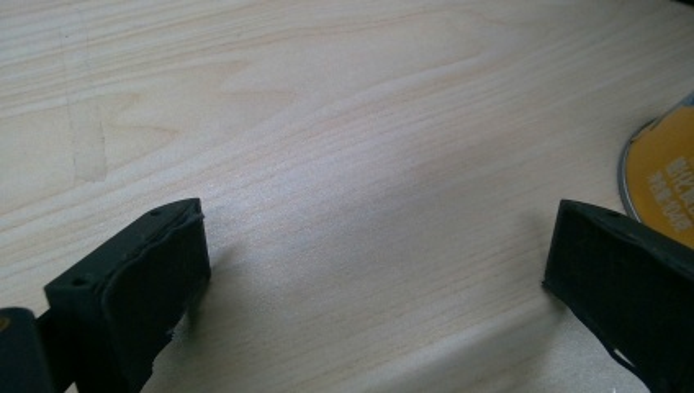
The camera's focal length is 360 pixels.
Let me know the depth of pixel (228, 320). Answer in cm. 10.7
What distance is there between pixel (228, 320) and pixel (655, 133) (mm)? 153
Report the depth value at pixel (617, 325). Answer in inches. 2.9
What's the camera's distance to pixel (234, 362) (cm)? 10.2
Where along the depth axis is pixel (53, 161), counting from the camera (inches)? 5.0
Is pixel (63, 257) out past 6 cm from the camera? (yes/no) Yes
